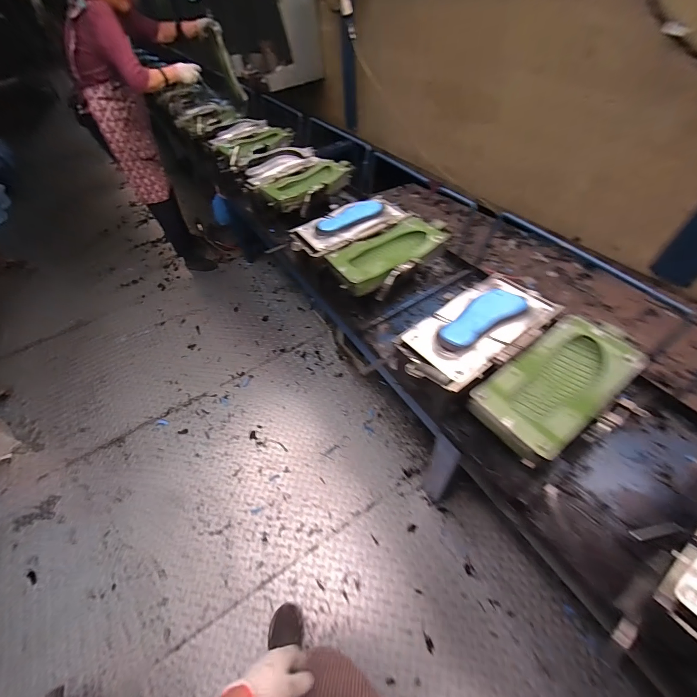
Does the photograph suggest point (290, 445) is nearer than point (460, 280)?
No

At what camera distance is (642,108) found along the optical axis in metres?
1.019

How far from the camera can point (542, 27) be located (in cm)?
111.7

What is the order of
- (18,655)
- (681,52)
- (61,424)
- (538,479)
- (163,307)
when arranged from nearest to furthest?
(538,479)
(681,52)
(18,655)
(61,424)
(163,307)

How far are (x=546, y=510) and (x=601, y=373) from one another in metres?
0.313

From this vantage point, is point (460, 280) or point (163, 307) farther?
point (163, 307)

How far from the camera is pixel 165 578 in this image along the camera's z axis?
1.188 metres

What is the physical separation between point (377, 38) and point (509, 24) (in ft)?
2.138

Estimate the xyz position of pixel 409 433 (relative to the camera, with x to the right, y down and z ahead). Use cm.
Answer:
(28.1, 39.7, 150.6)

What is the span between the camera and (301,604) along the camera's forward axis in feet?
3.667

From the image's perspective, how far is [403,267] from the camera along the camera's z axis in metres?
0.941

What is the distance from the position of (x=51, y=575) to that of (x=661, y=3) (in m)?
2.648

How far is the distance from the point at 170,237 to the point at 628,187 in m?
2.555

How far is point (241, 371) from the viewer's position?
5.854 ft

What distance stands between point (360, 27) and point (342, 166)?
0.811 meters

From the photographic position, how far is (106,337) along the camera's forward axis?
196.9 cm

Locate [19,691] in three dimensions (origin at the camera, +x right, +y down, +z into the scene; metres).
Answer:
(-1.015, 1.058, 1.002)

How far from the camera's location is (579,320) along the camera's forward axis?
2.585ft

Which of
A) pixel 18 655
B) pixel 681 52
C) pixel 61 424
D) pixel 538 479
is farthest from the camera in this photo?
pixel 61 424

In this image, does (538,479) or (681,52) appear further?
(681,52)

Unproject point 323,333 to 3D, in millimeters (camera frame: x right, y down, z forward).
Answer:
(-149, -88, 1933)

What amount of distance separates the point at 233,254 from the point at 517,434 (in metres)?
2.337

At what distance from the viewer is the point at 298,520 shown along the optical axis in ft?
4.262
